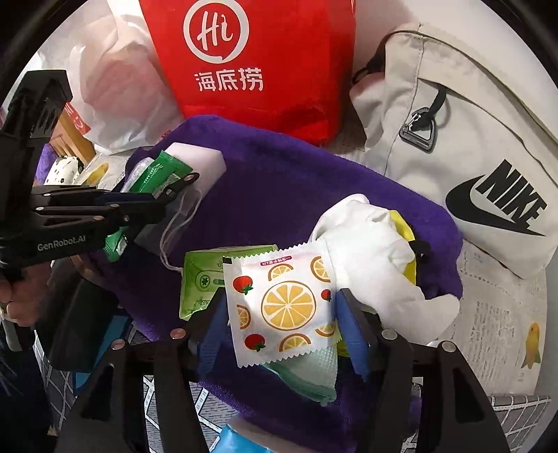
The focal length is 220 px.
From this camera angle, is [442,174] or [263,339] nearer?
[263,339]

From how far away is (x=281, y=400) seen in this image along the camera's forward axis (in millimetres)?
110

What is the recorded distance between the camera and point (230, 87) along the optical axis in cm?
19.1

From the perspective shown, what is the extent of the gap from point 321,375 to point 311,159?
7.04 inches

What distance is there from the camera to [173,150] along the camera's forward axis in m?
0.212

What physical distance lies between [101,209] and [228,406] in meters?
0.167

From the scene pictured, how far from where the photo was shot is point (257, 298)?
109mm

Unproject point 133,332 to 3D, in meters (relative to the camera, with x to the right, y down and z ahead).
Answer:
(-0.138, 0.088, 0.148)

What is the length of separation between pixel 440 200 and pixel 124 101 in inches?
15.99

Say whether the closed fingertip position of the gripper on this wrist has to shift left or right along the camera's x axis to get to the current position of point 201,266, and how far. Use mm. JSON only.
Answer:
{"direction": "left", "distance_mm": 62}

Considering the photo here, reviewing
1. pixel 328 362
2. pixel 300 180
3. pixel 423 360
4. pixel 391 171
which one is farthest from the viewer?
pixel 300 180

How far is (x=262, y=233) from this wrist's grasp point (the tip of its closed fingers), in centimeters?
7.1

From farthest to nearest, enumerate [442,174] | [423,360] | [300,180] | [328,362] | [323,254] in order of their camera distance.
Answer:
[300,180], [442,174], [323,254], [328,362], [423,360]

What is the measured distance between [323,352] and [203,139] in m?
0.266

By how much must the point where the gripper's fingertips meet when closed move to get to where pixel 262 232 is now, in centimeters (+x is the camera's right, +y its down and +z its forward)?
(-2.0, -4.0, 5.6)

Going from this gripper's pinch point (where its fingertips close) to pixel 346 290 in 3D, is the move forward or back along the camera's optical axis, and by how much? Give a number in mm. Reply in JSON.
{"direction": "back", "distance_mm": 25}

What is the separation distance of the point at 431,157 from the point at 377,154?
55 millimetres

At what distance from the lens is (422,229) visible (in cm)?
15.3

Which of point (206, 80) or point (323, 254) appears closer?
point (323, 254)

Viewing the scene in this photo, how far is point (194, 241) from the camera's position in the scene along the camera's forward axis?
185mm

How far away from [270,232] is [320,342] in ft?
0.352

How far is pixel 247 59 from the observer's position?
6.03 inches

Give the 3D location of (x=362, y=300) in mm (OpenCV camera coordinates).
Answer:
(39, 31, 98)

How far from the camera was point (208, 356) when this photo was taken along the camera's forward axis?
7.1cm

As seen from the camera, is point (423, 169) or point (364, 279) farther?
point (423, 169)

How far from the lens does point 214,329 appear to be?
8.2 centimetres

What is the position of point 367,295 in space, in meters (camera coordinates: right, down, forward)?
(0.041, 0.029, 0.096)
